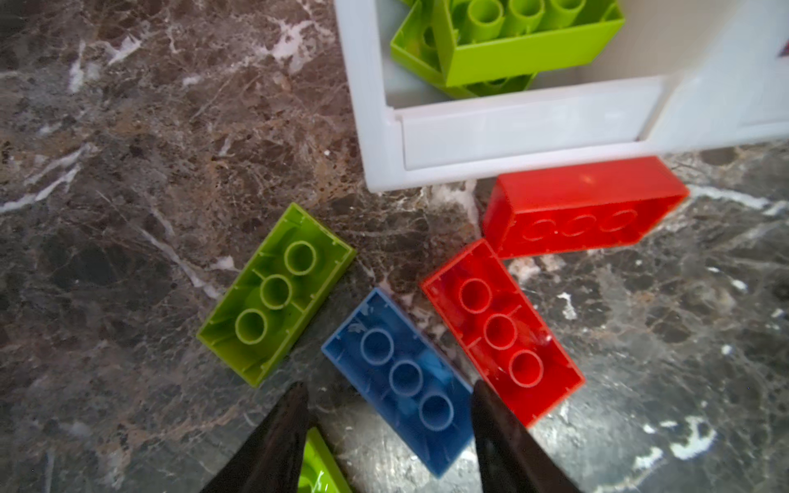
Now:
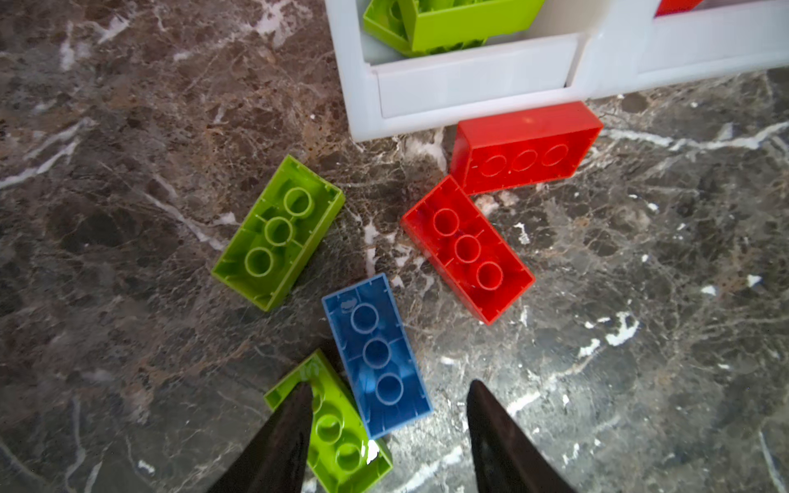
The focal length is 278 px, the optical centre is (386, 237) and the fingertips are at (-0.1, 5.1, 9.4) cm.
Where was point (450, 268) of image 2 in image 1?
[476, 349]
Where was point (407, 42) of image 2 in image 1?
[440, 75]
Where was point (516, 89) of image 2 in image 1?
[573, 141]
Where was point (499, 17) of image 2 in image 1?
[555, 50]
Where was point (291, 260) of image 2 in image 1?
[288, 327]
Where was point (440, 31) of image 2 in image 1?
[481, 66]
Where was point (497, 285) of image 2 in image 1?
[535, 382]
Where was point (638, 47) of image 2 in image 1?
[746, 95]
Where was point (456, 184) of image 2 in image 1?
[491, 250]
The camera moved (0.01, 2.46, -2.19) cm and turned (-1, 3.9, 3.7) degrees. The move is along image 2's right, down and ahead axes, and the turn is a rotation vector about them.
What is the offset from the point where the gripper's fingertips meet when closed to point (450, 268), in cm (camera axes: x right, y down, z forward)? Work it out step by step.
Same point in image 1: (476, 349)
Lens distortion: small
With the camera's turn undone = (476, 349) rotated by (1, -3.9, -3.7) degrees = (462, 336)
Parallax in y = 336 - 268 = 68 px
Pixels from centre = 336 - 237 = 99 px
Depth = (focal length × move down - pixels from centre × move ahead) / parallax = (278 × 2.46 - 99 × (-2.19)) / 68 = (683.88 - (-216.81)) / 68 = 900.69 / 68 = 13.2 cm
Right of the camera = (x - centre x) × depth / focal length = (450 - 386) × 13.2 / 278 = 3.0 cm
Down from the camera = (y - centre y) × depth / focal length = (268 - 237) × 13.2 / 278 = 1.5 cm
From the fingertips = (right, down, depth) - fingertips = (3.0, 1.5, 13.2) - (-0.1, 5.1, 9.4) = (3.1, -3.6, 3.8) cm
Between the fingers? no
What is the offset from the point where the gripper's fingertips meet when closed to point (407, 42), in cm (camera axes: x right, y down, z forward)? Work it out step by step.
Same point in image 1: (440, 75)
Lens distortion: small, but non-square pixels can throw off triangulation
Depth by eye ≈ 14.7 cm
Right of the camera ≈ 1.1 cm
Down from the camera ≈ -9.7 cm
From the fingertips = (right, down, depth) - fingertips = (1.1, -9.7, 14.7) - (-0.1, 5.1, 9.4) = (1.2, -14.8, 5.3) cm
Between the fingers? no
